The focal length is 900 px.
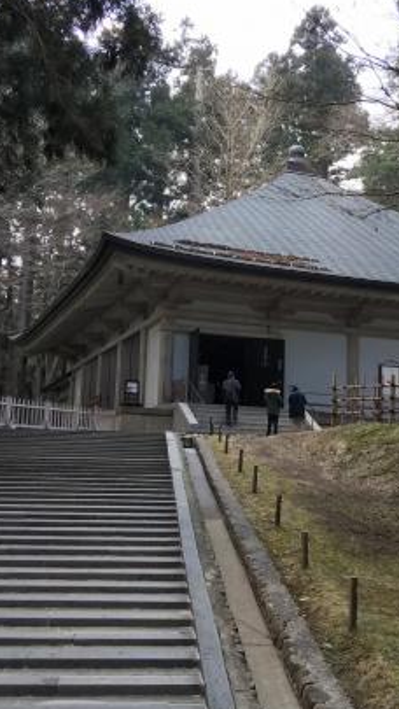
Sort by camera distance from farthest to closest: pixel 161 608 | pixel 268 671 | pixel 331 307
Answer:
pixel 331 307
pixel 161 608
pixel 268 671

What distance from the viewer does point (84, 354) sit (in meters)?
34.1

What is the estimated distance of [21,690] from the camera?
5.66m

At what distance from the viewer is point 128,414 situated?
22.6 meters

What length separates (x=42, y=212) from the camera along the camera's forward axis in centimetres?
3536

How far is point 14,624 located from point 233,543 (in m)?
2.59

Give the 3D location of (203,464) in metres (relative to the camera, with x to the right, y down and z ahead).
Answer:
(0.07, 1.56, 13.00)

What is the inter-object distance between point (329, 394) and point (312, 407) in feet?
2.84

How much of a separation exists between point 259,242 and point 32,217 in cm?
1451

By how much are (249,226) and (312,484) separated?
13.4m

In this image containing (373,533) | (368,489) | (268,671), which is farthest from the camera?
(368,489)

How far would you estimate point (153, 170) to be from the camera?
4254 centimetres

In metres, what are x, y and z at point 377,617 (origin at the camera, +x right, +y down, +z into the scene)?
(1.28, 1.89, 6.55)

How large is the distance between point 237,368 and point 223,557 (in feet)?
53.7

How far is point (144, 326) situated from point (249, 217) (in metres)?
4.36

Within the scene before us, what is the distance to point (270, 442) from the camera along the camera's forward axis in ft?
51.1

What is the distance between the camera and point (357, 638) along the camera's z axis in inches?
240

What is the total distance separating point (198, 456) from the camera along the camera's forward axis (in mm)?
13807

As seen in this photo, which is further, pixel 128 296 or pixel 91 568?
pixel 128 296

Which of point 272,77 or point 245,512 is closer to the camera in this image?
point 245,512

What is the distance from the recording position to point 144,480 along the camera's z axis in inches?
479

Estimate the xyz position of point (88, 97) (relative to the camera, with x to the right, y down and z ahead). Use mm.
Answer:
(-1787, -4134, 14292)

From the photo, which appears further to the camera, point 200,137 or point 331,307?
point 200,137
